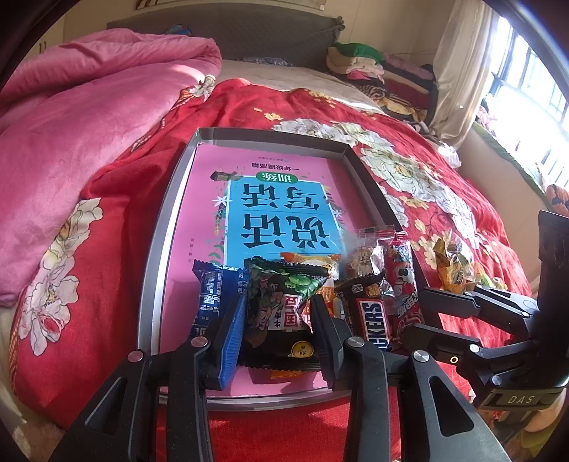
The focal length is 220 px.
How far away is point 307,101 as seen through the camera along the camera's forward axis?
524 millimetres

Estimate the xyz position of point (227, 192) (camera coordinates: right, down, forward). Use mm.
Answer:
(-57, -55, 227)

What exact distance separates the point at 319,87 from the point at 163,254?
100.0 centimetres

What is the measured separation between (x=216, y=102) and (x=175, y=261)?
15.71 inches

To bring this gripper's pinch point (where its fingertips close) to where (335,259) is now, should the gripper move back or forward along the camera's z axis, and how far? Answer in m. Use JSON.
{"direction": "forward", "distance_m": 0.040}

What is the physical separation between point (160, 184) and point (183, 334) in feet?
0.512

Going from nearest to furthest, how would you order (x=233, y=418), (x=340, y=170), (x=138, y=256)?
(x=233, y=418)
(x=138, y=256)
(x=340, y=170)

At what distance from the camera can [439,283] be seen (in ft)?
0.669

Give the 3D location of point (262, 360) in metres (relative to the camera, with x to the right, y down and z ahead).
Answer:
(-0.009, 0.059, 0.100)

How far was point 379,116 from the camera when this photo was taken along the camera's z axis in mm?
604

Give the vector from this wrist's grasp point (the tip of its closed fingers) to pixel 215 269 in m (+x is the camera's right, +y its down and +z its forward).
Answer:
(-0.045, -0.017, 0.016)

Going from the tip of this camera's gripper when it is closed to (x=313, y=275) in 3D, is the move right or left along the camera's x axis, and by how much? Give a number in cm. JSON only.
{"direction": "right", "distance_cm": 1.9}

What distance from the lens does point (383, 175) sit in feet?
1.062

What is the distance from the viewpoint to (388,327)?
0.440ft

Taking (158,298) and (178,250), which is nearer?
(158,298)

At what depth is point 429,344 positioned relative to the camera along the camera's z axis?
0.336 ft

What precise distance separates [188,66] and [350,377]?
29.65 inches

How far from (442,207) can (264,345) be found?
35.3 centimetres

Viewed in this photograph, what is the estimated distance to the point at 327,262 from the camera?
0.544 feet

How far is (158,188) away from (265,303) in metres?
0.178

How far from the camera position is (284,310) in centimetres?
10.3

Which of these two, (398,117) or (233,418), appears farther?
(398,117)

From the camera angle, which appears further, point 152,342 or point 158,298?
point 158,298

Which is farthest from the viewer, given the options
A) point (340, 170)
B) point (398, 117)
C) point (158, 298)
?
point (398, 117)

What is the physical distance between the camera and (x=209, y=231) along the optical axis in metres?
0.192

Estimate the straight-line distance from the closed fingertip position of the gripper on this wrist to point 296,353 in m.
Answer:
0.039

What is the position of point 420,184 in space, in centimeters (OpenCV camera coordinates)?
(25.6, -10.8, 33.2)
